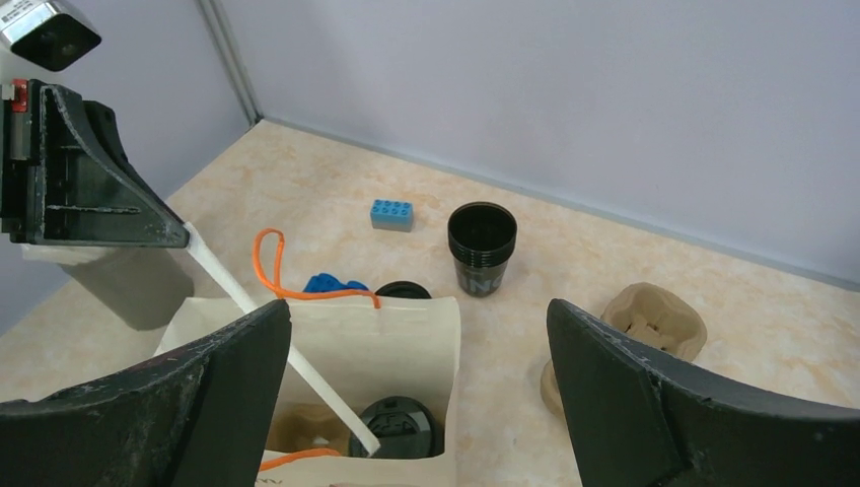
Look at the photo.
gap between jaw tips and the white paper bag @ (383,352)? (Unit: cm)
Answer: 25.4 centimetres
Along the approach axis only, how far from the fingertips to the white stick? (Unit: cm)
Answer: 11.3 centimetres
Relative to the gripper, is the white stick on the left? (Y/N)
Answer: Y
